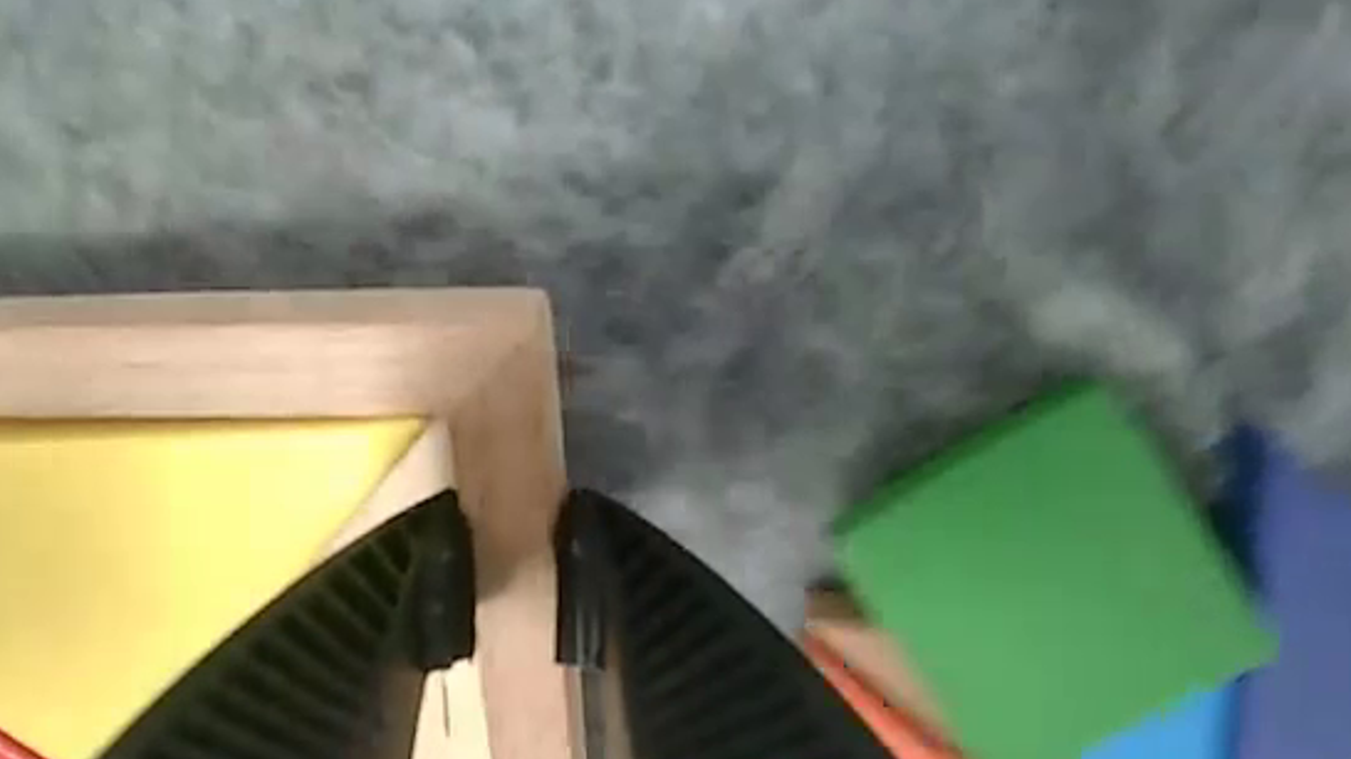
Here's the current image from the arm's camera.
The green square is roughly 3.4 cm across.
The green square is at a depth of 12.2 cm.
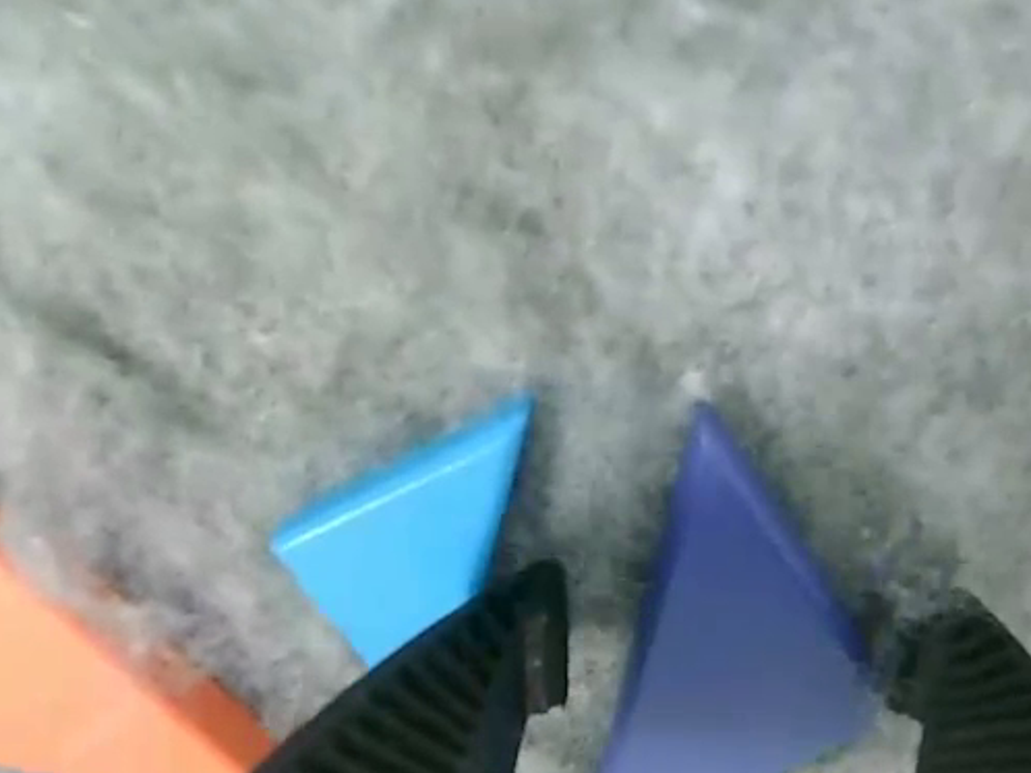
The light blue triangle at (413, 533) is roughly 1.8 cm across.
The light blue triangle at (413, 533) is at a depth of 10.5 cm.
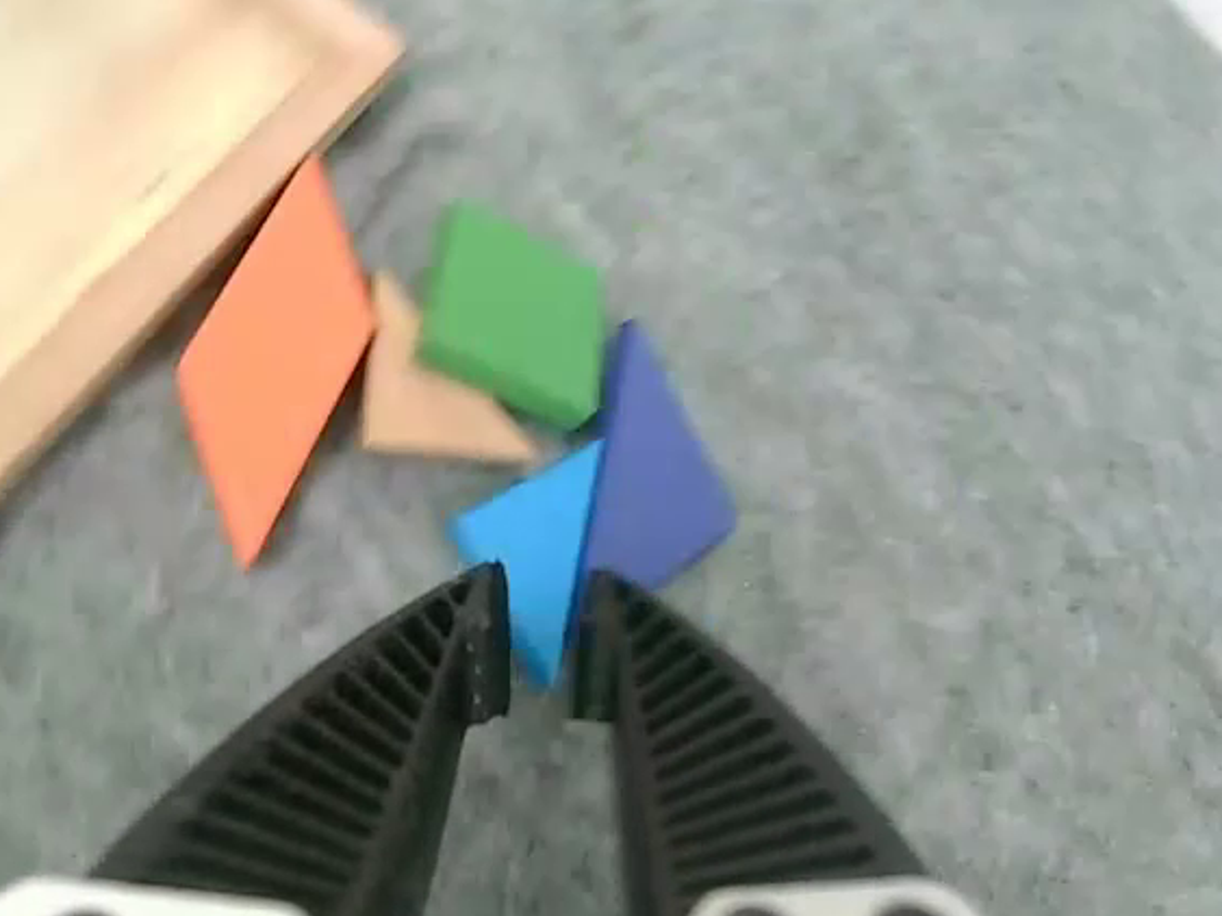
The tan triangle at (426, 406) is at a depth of 17.7 cm.
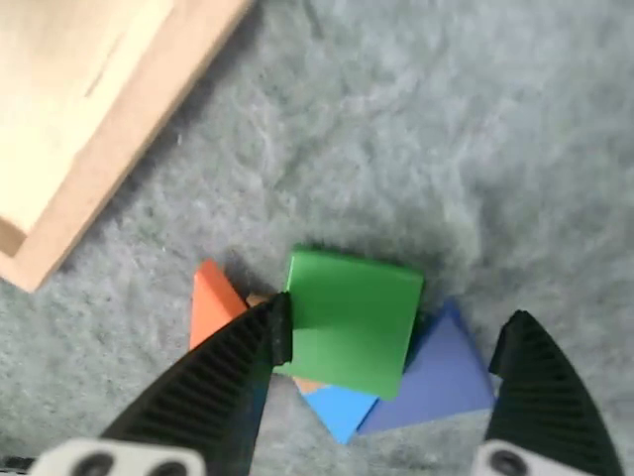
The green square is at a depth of 12.3 cm.
